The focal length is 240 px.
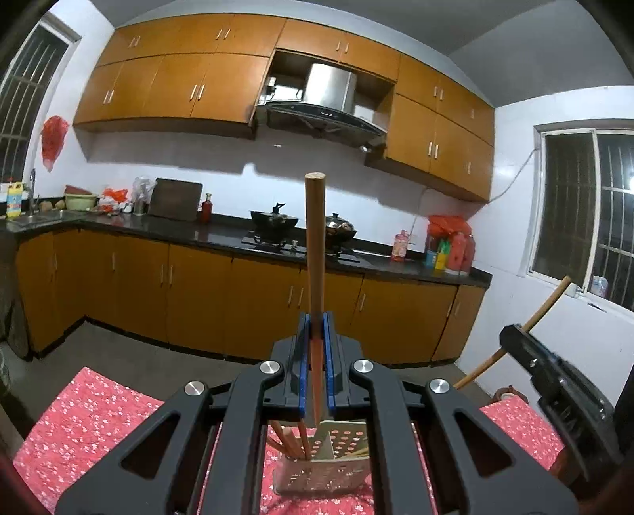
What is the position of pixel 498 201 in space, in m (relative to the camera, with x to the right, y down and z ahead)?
(1.597, -0.487, 1.671)

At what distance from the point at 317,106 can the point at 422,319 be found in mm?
1585

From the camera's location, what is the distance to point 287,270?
134.8 cm

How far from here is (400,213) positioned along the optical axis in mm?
2021

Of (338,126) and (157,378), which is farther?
(338,126)

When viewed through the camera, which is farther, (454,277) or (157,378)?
(454,277)

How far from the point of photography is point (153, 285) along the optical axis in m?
1.212

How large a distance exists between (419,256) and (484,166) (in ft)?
3.505

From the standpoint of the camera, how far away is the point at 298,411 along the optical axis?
65 millimetres

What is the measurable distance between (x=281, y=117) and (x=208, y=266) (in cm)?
105.5

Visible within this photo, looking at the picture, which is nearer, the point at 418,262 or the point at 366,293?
the point at 366,293

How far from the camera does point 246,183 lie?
1.748 m

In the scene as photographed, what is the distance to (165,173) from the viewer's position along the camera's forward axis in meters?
1.599

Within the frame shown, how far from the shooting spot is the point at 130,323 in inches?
48.34

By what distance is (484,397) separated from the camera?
4.355ft

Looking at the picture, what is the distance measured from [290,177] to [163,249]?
1066 mm

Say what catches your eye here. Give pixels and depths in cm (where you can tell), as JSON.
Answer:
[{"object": "red flowered cloth", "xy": [91, 420]}, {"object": "wooden chopstick", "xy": [314, 254], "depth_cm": 9.2}, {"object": "perforated white utensil basket", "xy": [321, 471]}]

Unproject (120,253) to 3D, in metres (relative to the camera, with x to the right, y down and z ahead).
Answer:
(-1.181, -0.022, 1.130)
